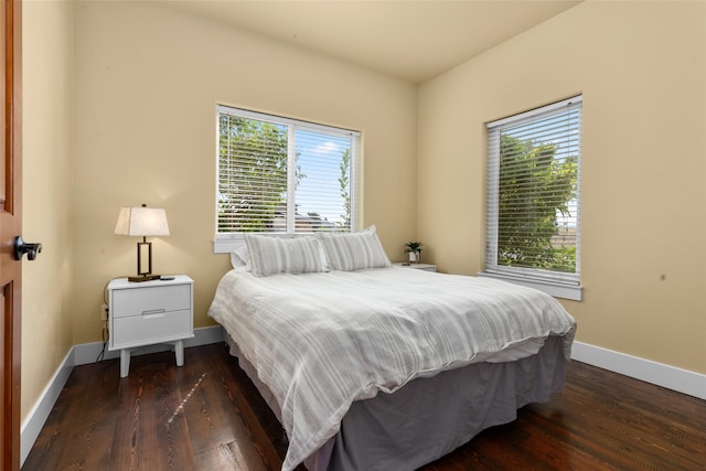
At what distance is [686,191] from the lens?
2.30 meters

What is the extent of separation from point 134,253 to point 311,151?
6.30 ft

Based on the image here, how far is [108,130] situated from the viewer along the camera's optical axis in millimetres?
2762

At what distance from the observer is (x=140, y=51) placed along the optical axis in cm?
286

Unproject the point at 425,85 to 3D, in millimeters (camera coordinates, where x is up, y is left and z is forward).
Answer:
(1841, -887, 4352)

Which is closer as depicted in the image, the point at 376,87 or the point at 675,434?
the point at 675,434

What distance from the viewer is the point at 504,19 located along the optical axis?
3.07 m

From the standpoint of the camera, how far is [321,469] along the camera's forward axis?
132 centimetres

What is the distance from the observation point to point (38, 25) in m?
1.79

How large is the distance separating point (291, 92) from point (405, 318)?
2.81 metres

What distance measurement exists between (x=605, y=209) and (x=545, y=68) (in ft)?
4.36

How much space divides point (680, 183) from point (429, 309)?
79.8 inches

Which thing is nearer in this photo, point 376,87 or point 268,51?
point 268,51

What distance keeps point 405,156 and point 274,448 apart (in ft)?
11.4

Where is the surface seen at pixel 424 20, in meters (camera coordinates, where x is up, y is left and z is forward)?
(1.88, -0.62, 3.10)

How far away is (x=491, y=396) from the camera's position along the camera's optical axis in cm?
178

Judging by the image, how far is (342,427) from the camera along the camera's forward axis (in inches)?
53.1

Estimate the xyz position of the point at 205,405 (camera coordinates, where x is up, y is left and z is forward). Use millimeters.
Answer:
(-983, 853, 2053)

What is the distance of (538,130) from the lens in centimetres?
326

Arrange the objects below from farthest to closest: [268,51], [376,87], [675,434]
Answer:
[376,87]
[268,51]
[675,434]

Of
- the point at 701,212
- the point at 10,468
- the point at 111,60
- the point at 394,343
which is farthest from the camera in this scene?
the point at 111,60

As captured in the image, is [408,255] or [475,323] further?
[408,255]

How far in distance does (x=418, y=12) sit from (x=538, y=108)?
136 cm
